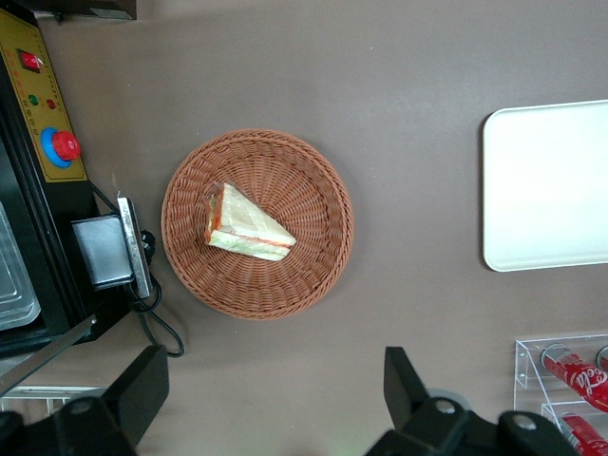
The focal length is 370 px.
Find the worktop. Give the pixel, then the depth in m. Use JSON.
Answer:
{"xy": [380, 76], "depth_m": 0.570}

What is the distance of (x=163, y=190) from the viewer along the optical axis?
0.602 meters

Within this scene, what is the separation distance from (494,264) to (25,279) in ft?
2.365

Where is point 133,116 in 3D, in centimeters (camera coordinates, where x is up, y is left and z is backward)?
(18.5, 27.4, -58.0)

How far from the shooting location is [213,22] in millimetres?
556

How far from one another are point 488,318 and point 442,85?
0.400m

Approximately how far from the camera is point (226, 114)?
580mm

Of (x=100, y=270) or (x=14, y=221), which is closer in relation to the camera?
(x=14, y=221)

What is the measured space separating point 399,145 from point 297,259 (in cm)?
24.6

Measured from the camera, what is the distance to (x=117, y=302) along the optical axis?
0.582 metres

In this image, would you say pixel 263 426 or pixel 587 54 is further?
pixel 263 426

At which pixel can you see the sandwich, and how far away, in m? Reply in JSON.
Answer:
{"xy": [246, 225], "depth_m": 0.508}

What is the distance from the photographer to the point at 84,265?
1.737ft

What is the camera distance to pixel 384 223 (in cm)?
61.1

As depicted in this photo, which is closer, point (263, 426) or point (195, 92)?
point (195, 92)

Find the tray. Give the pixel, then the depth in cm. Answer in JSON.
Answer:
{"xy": [546, 185], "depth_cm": 59.6}

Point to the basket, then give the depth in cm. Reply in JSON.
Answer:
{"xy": [318, 275], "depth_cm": 58.8}

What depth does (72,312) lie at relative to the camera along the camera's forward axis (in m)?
0.501

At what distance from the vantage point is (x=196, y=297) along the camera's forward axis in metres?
0.637

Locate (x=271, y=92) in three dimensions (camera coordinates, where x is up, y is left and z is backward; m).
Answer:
(0.219, 0.055, -0.574)

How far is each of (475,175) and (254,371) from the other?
508mm
